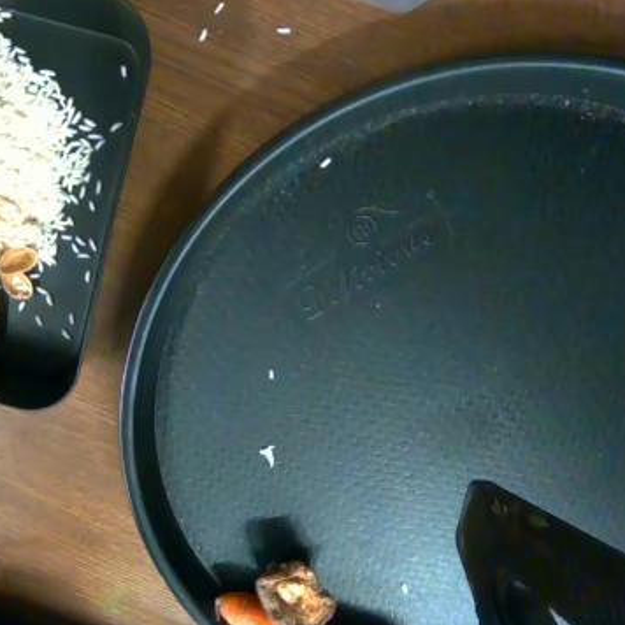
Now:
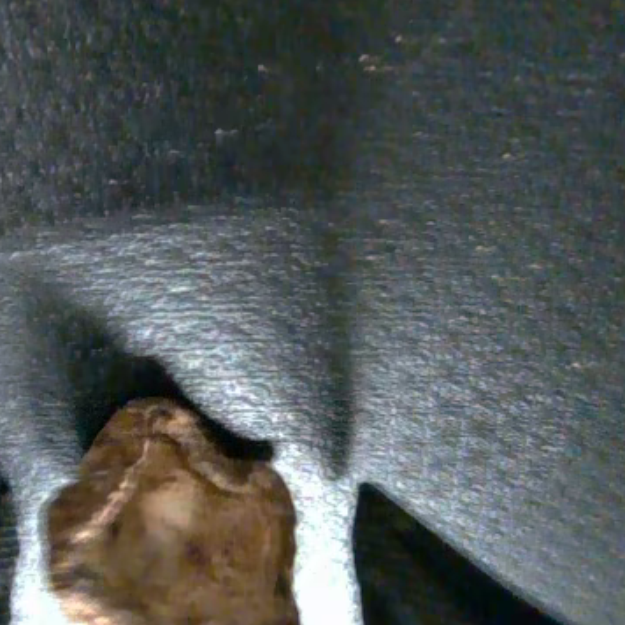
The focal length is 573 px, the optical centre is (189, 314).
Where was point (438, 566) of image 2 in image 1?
on the gripper
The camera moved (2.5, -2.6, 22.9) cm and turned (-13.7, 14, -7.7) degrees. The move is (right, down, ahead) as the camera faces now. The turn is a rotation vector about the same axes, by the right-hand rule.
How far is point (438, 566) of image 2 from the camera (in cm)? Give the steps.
In image 1: it moves with the camera, so can't triangulate
Depth ≈ 6.5 cm
